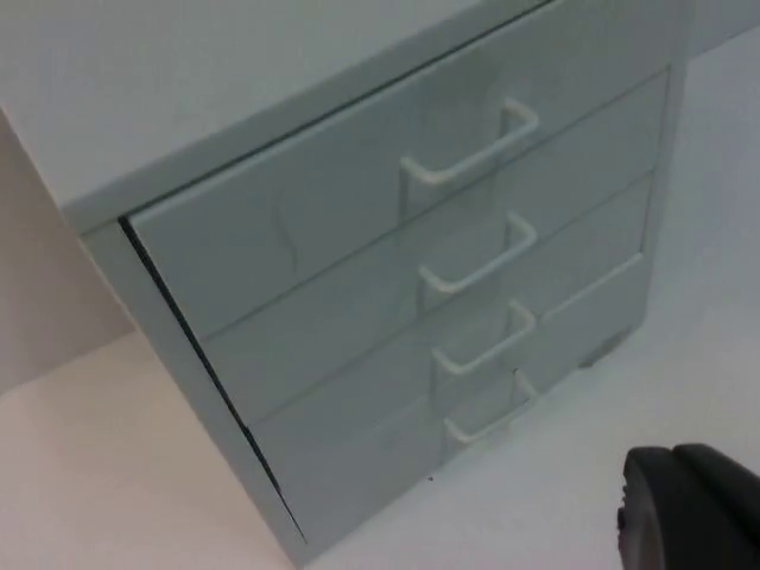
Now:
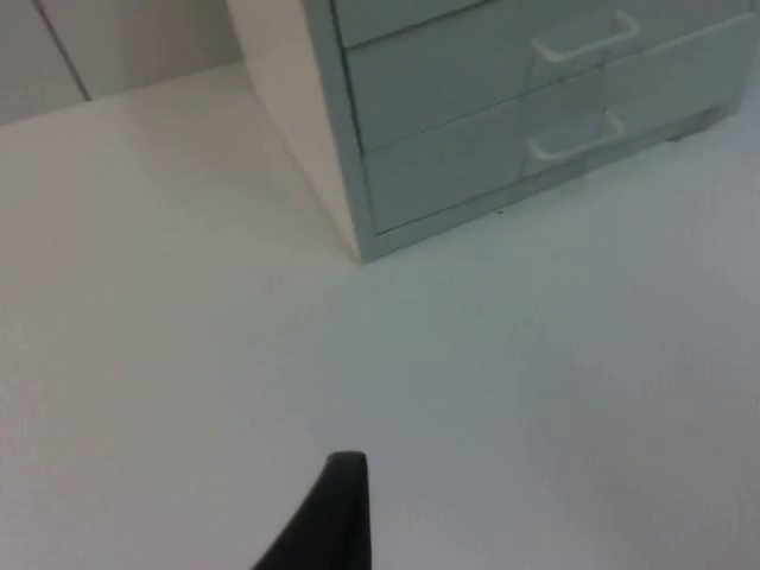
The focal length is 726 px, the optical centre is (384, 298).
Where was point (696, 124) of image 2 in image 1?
[600, 346]
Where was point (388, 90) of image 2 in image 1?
[289, 442]
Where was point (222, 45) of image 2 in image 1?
[119, 316]
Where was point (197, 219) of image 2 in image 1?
[115, 538]
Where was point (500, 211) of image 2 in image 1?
[428, 480]
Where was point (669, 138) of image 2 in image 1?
[577, 364]
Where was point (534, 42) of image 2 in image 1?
[427, 353]
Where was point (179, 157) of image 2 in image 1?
[88, 457]
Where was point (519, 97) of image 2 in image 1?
[423, 395]
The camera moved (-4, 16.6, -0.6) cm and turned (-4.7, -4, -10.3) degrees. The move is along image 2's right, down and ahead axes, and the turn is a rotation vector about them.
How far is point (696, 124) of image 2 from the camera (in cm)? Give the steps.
In image 1: (600, 346)
Lens distortion: small
Without the rotation = (600, 346) rotated by (4.7, 4, 10.3) degrees = (648, 330)
Disparity in y = 330 - 124 = 206 px
Pixels from centre = 330 - 298 = 32 px
Depth = (focal length * move down - pixels from centre * move ahead) / disparity = (726 * 16.6 - 32 * (-0.6)) / 206 = (12051.6 - (-19.2)) / 206 = 12070.8 / 206 = 58.6 cm
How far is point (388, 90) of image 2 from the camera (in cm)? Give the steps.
In image 1: (289, 442)
Lens distortion: small
Without the rotation = (289, 442) rotated by (4.7, 4, 10.3) degrees = (322, 366)
Disparity in y = 366 - 90 = 276 px
Pixels from centre = 366 - 298 = 68 px
Depth = (focal length * move down - pixels from centre * move ahead) / disparity = (726 * 16.6 - 68 * (-0.6)) / 276 = (12051.6 - (-40.8)) / 276 = 12092.4 / 276 = 43.8 cm
